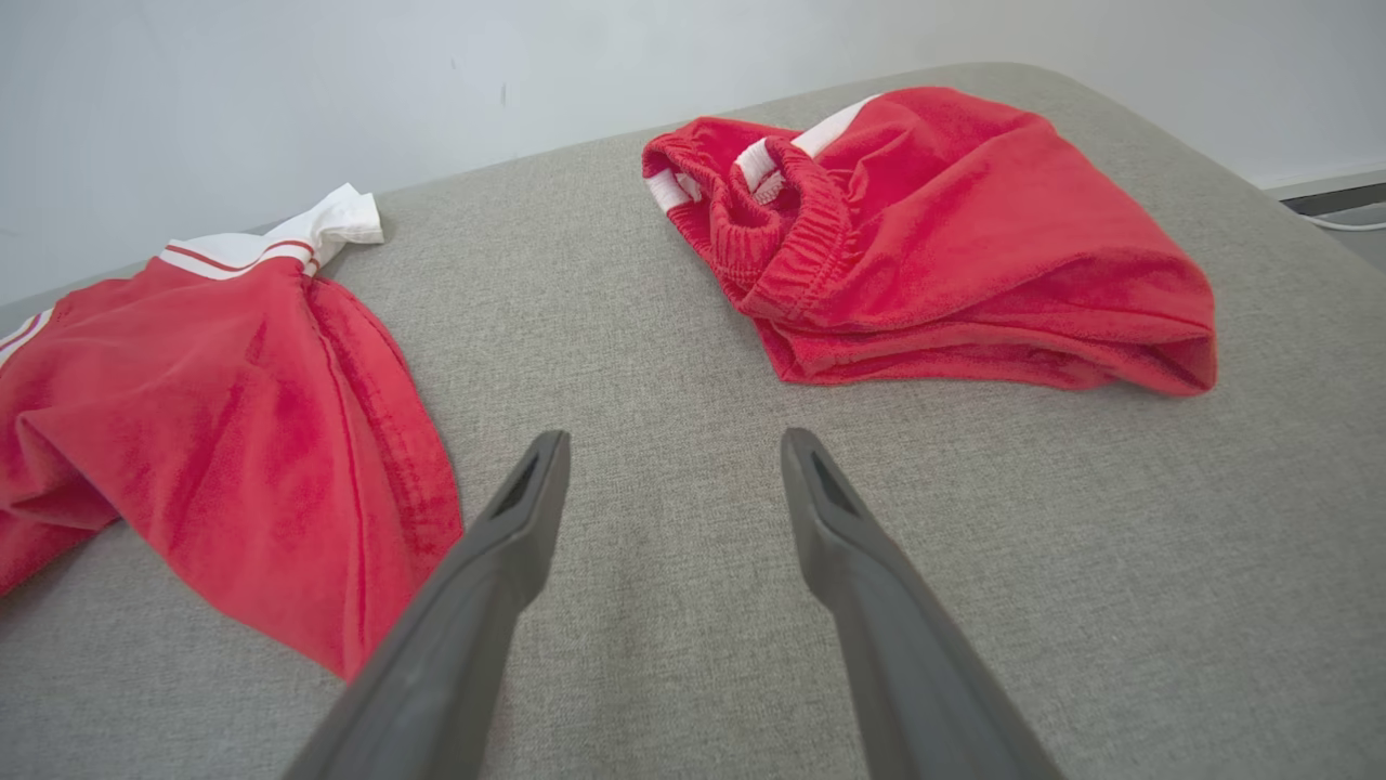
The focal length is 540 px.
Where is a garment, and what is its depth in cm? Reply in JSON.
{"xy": [926, 247], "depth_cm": 17.3}
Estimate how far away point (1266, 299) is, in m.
0.20
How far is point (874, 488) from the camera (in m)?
0.16
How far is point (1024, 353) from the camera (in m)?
0.17
